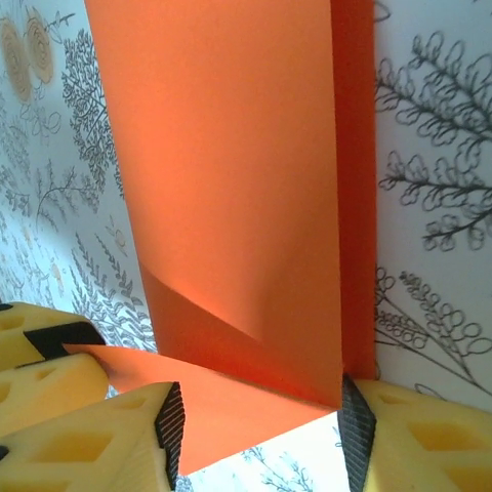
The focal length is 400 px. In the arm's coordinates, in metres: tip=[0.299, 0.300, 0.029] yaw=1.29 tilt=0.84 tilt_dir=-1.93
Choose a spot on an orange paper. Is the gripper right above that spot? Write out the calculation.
Orange paper: at (239, 101)
Going straight down, the gripper lands at: (294, 376)
Gap right in the image ≈ -0.017 m
Gap up in the image ≈ 0.065 m
Image right, in the arm's axes = (cos(yaw), sin(yaw)) = (cos(1.29), sin(1.29)) = (0.277, 0.961)
Image up, in the arm's axes = (-sin(yaw), cos(yaw)) = (-0.961, 0.277)
Move = gap right × image right + gap up × image up = -0.017 × (0.277, 0.961) + 0.065 × (-0.961, 0.277) = (-0.067, 0.002) m
New position = tip + move = (0.299, 0.300) + (-0.067, 0.002) = (0.232, 0.302) m
Distance to move = √((-0.067)² + 0.002²) = 0.067 m
Lined up (within 0.02 m)? 0.067 ≥ 0.02, so no
